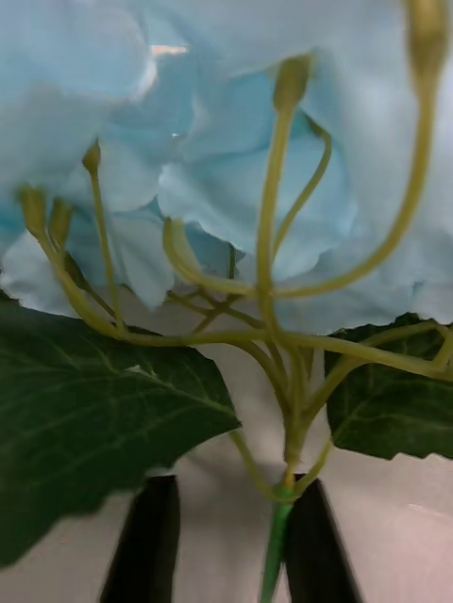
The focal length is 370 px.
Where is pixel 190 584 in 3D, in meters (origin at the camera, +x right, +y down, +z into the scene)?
(-0.009, 0.079, 0.103)

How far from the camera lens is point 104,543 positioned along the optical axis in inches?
4.15

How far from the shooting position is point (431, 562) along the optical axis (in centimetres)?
9.8

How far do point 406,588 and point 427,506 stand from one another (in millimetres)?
22

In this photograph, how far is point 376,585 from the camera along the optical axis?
98mm

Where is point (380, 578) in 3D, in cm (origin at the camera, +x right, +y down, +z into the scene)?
(4.3, 7.4, 9.8)

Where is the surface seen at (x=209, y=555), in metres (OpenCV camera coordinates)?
(-0.004, 0.070, 0.102)

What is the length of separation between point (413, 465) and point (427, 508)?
11mm

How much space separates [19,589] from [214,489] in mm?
63

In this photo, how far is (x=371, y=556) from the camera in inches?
3.90

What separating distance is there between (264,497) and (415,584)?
4.5 centimetres

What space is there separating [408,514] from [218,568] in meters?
0.054

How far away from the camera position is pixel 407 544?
9.8 centimetres

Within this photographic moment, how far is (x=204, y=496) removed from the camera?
0.346ft

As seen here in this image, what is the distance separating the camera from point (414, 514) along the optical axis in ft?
0.325

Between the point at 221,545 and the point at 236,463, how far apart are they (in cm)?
2.3

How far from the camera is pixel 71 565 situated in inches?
4.14

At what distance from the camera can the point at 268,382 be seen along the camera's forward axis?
111 millimetres
